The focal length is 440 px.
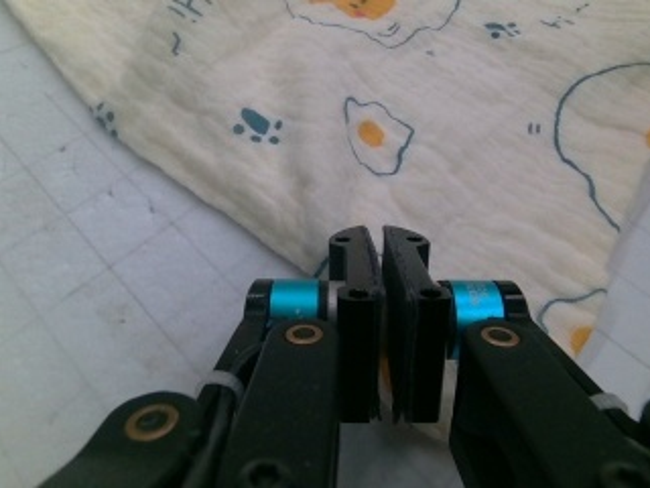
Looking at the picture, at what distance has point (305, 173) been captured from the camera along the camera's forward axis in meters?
0.139

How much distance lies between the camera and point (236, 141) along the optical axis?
0.146 meters

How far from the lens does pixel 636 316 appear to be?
120mm

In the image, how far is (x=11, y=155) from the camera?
139 millimetres

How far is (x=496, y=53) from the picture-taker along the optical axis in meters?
0.176

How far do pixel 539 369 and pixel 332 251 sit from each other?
4.7 cm

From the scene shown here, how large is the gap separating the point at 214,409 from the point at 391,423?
5.2cm

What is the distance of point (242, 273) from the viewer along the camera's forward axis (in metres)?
0.121

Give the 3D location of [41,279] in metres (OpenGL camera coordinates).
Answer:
(-0.075, -0.009, -0.117)

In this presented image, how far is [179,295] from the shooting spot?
0.383 ft

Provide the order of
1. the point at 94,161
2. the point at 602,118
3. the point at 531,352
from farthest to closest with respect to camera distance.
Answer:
the point at 602,118
the point at 94,161
the point at 531,352

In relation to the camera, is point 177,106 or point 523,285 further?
point 177,106

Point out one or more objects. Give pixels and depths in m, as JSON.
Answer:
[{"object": "cloth", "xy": [307, 133], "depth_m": 0.149}]

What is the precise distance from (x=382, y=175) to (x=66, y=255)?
9.5 centimetres

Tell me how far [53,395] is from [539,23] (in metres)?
0.216

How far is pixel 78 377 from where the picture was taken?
10.5 cm

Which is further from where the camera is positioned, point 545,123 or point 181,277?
point 545,123

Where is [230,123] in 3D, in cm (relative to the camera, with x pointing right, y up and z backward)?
(-3.2, 4.1, -15.0)
